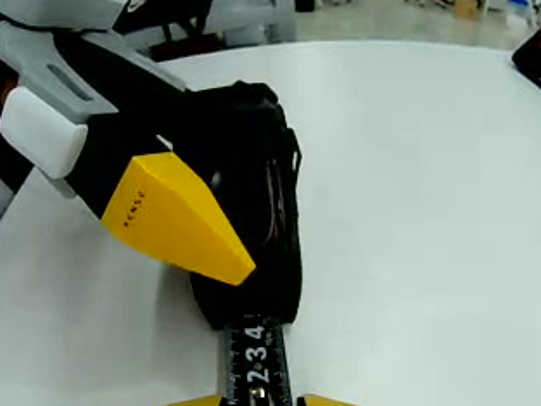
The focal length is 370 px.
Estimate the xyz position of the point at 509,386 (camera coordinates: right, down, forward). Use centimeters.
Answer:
(10.7, 8.0, 12.2)

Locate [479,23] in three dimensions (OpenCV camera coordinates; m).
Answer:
(2.145, -1.855, 2.983)

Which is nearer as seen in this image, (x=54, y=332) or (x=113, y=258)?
(x=54, y=332)

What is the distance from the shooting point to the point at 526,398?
0.116 m

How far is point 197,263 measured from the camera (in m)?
0.115

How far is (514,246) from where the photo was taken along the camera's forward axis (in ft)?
0.591

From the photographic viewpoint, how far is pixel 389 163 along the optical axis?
243 mm

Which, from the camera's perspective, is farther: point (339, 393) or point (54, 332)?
point (54, 332)

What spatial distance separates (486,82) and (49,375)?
46.9 centimetres

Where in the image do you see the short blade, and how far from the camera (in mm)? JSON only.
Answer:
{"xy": [258, 372], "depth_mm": 118}

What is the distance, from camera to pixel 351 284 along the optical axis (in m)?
0.173

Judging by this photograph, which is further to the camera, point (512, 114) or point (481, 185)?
point (512, 114)

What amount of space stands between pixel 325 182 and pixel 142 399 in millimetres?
165

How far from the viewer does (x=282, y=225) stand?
139mm

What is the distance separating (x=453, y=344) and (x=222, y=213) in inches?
4.67

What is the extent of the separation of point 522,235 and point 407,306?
9.7 cm

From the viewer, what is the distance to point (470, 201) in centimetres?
21.0

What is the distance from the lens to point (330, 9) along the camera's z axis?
3.254 meters
